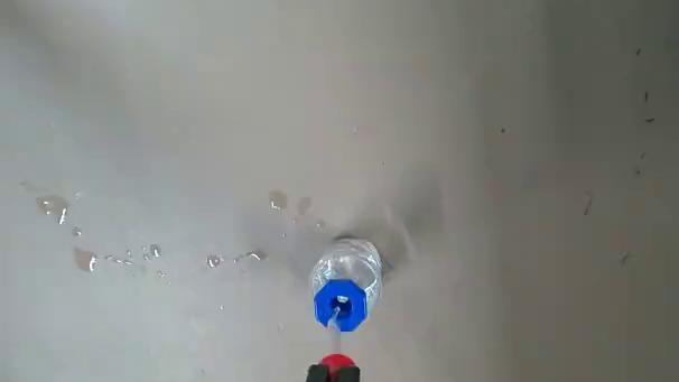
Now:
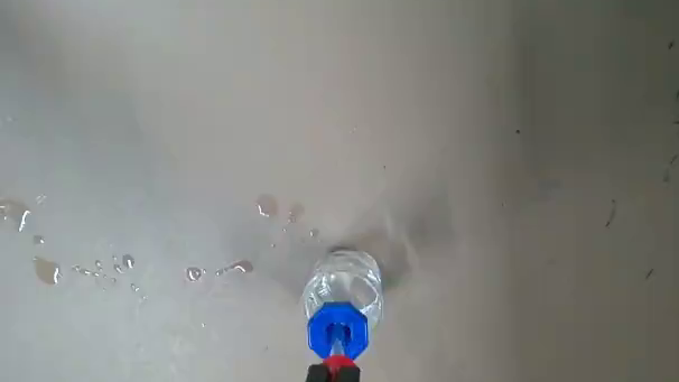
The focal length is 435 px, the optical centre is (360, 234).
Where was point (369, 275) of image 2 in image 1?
[369, 258]
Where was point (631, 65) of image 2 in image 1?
[603, 71]
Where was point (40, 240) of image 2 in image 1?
[78, 232]
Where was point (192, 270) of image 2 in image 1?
[211, 258]
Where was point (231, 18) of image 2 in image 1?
[246, 34]
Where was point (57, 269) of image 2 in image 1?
[93, 258]
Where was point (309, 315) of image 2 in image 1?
[315, 293]
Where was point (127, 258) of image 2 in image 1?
[154, 247]
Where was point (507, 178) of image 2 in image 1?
[493, 173]
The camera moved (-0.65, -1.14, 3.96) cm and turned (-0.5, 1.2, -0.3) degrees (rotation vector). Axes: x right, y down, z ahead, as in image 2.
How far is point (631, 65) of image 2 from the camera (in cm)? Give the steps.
Match in image 1: (603, 71)
Lens distortion: small
Corrected for the turn = (603, 71) rotated by (0.5, -1.2, 0.3) degrees = (593, 70)
Shift in x = 593 - 631 = -38 px
Pixels from centre = 593 - 360 = 233 px
Depth = (focal length * move right - pixels from centre * move ahead) / shift = (435 * (-0.65) - 233 * 3.96) / (-38) = (-282.75 - 922.68) / (-38) = -1205.43 / (-38) = 31.7 cm
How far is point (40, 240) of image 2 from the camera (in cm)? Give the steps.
Match in image 1: (78, 232)
Lens distortion: small
Corrected for the turn = (78, 232) rotated by (0.5, -1.2, 0.3) degrees = (65, 227)
Shift in x = 65 - 40 = 25 px
Pixels from centre = 65 - 360 = -295 px
Depth = (focal length * move right - pixels from centre * move ahead) / shift = (435 * (-0.65) - (-295) * 3.96) / 25 = (-282.75 - (-1168.2)) / 25 = 885.45 / 25 = 35.4 cm
